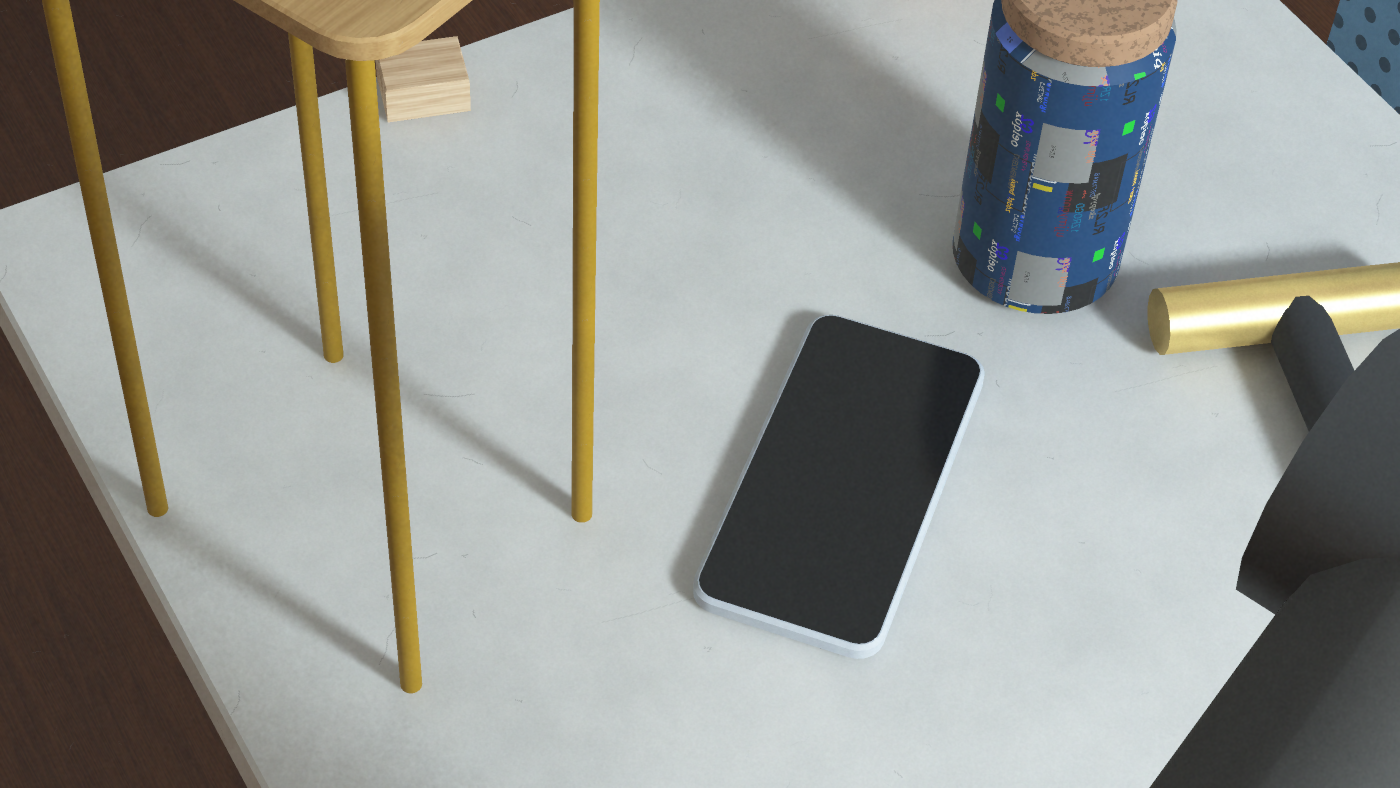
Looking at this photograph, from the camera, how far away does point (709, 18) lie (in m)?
1.13

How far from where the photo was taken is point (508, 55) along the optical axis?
111.0cm

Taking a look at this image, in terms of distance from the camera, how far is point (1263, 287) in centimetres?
100.4

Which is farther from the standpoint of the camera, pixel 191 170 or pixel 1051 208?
pixel 191 170

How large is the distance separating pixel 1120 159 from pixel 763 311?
156mm

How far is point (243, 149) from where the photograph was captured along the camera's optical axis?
106.7cm

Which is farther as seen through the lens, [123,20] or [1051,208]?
[123,20]

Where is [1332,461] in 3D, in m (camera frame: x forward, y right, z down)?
(0.502, 0.124, 0.013)

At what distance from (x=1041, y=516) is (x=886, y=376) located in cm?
8.3

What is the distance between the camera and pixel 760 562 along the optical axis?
93.1cm

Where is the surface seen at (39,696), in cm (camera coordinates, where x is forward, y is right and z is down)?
(185.7, -48.0, 22.0)

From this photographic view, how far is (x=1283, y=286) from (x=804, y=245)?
0.630 feet

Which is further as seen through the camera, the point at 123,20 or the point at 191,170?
the point at 123,20

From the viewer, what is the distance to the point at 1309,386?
98.0 centimetres

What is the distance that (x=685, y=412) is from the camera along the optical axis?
98.6 cm

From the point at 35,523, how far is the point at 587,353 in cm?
118.3

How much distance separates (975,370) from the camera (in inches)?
39.16
